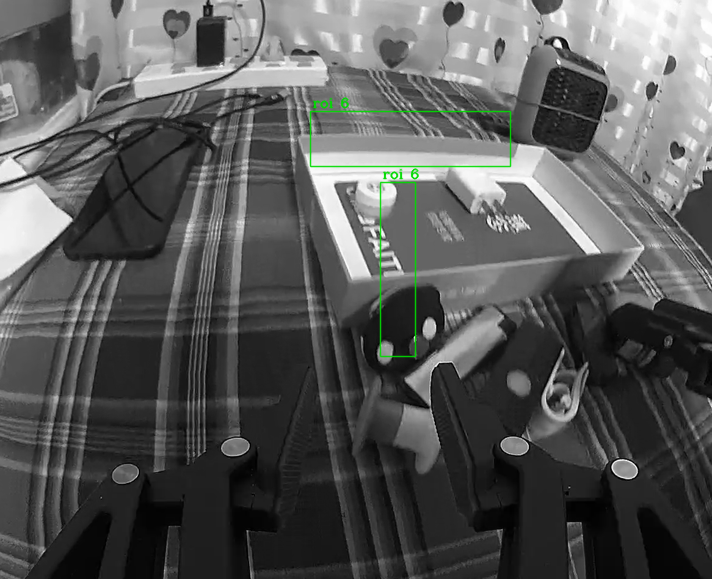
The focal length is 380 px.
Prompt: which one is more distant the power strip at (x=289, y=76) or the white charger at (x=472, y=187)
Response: the power strip

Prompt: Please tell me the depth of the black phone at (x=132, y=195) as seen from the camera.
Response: around 0.227 meters

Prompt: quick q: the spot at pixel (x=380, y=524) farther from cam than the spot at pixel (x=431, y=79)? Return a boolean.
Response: false

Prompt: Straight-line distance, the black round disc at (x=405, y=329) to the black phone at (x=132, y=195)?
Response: around 0.207 meters

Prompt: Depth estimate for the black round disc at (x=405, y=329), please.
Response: around 0.170 meters

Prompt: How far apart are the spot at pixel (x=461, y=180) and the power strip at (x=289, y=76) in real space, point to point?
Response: around 0.284 meters

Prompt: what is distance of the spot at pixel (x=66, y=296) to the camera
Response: around 0.173 meters

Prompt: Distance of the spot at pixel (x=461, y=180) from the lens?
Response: around 0.271 meters

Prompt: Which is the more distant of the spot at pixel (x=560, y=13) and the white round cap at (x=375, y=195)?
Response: the spot at pixel (x=560, y=13)

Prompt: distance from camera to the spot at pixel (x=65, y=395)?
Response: around 0.137 meters

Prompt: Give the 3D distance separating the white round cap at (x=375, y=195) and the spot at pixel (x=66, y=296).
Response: around 0.205 meters

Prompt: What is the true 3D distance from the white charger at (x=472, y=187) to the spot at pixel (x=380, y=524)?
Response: around 0.230 meters

